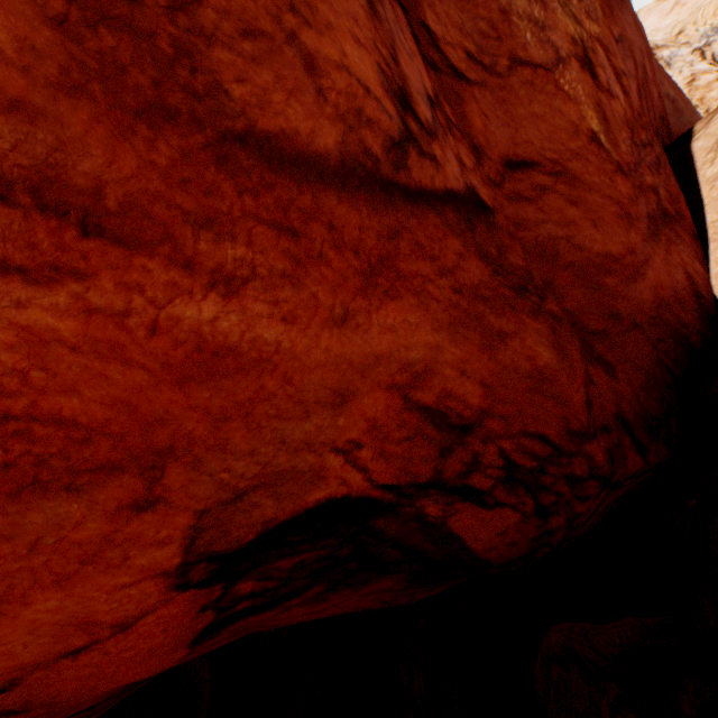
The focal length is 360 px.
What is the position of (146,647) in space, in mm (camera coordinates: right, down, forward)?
(-1515, 2059, 2559)

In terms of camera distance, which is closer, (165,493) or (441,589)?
(165,493)

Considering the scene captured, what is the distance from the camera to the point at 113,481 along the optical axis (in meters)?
1.66

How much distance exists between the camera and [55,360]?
1249 millimetres

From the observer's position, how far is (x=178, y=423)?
168 cm

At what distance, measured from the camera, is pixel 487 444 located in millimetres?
2930

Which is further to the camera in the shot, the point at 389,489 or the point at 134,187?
the point at 389,489

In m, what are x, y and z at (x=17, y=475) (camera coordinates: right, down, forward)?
(-1.34, 0.46, 1.41)

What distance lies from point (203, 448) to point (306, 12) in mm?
2046

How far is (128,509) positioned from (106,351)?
0.95 m

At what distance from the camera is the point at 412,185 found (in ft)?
6.95

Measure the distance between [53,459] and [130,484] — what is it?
36 cm

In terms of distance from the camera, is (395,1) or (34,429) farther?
(395,1)

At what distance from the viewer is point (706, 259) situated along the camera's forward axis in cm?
422

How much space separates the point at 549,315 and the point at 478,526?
204cm

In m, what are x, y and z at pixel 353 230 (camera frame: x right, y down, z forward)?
(-0.03, -0.67, 1.88)

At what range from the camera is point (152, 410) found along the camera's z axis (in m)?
1.56

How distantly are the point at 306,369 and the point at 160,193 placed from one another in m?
1.01

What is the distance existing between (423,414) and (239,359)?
1.42m

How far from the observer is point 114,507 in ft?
5.74

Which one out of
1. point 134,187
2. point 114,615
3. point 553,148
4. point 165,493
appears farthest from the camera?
point 553,148

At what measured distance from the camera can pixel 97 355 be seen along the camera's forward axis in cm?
131

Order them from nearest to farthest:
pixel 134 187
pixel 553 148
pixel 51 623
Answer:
pixel 134 187 < pixel 51 623 < pixel 553 148
